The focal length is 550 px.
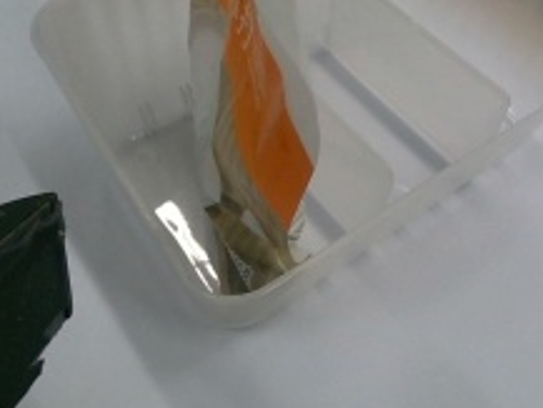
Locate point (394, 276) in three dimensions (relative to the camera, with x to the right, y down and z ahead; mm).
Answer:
(59, 34, 260)

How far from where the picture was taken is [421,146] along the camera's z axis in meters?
0.30

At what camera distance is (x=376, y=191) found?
11.03 inches

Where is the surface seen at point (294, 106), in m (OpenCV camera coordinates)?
(0.006, -0.026, 0.145)

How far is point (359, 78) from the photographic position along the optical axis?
330mm

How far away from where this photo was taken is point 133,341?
242 millimetres

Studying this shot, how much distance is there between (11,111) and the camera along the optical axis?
0.31m

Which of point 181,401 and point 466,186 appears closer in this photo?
point 181,401

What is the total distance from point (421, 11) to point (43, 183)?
0.25 m

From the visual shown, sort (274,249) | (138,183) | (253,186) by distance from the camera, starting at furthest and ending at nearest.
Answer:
(138,183)
(274,249)
(253,186)

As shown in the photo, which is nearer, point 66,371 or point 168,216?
point 66,371

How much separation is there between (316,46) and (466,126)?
0.12m

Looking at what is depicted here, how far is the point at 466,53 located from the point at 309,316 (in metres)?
0.19

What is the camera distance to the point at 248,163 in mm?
169

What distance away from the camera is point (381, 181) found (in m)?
0.28

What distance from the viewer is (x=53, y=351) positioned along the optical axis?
238 millimetres

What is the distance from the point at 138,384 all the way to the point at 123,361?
0.47 inches

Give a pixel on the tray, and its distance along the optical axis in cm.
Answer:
(531, 31), 28.1 cm

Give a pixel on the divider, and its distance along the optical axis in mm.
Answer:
(414, 68), 287 mm
